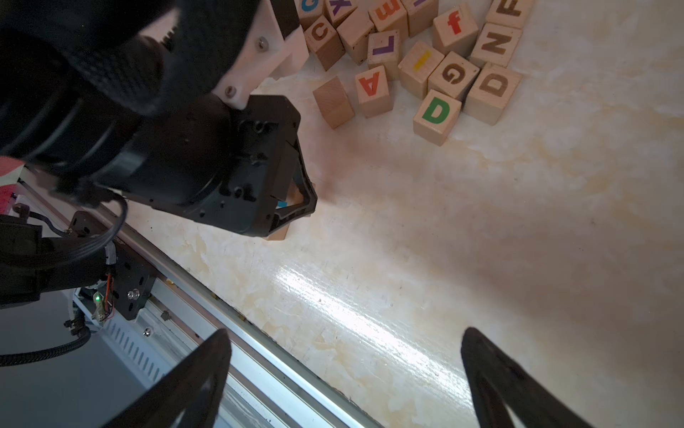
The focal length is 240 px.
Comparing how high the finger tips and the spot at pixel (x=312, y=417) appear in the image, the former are higher.
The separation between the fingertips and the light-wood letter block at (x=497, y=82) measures 0.215 m.
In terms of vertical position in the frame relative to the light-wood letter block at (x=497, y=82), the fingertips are further down.
